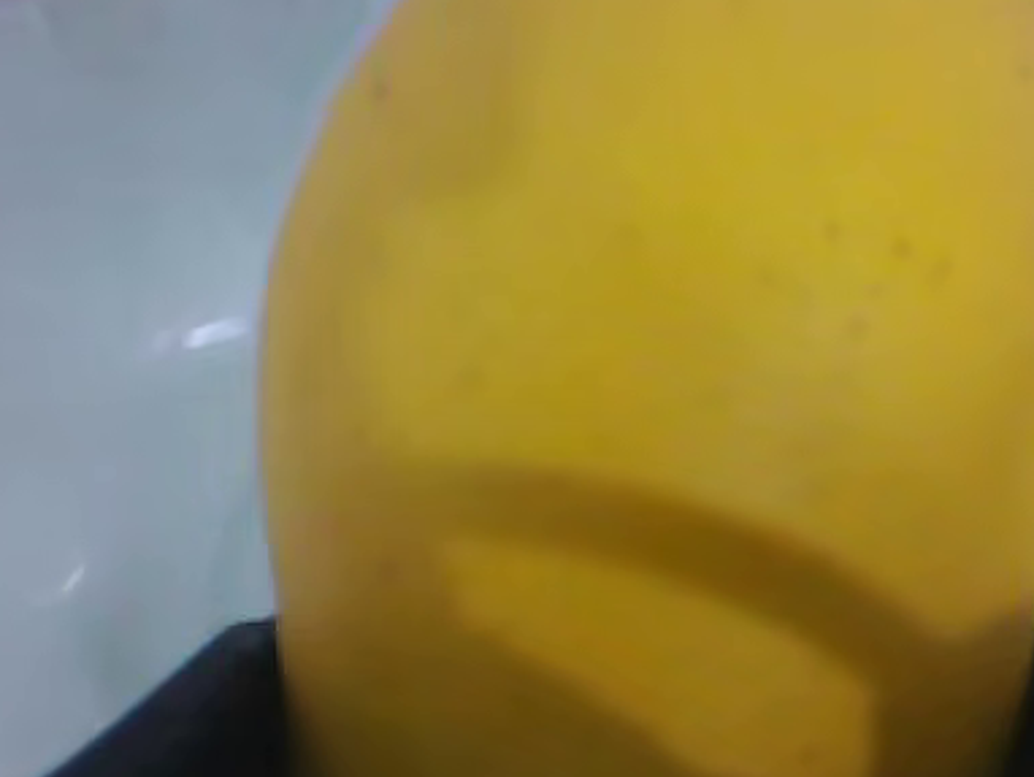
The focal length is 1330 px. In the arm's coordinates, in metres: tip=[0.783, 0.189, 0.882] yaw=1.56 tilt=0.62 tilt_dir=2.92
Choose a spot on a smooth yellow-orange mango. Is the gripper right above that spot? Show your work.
Smooth yellow-orange mango: at (656, 412)
Going straight down, the gripper lands at: (641, 716)
Offset right in the image ≈ -0.007 m
Offset up in the image ≈ 0.019 m
Image right, in the arm's axes = (cos(yaw), sin(yaw)) = (cos(1.56), sin(1.56)) = (0.011, 1.000)
Image up, in the arm's axes = (-sin(yaw), cos(yaw)) = (-1.000, 0.011)
Move = offset right · image right + offset up · image up = -0.007 · (0.011, 1.000) + 0.019 · (-1.000, 0.011) = (-0.019, -0.007) m
New position = tip + move = (0.783, 0.189) + (-0.019, -0.007) = (0.764, 0.182) m
Distance to move = √((-0.019)² + (-0.007)²) = 0.02025 m
Lined up (within 0.02 m)? 0.02025 ≥ 0.02, so no
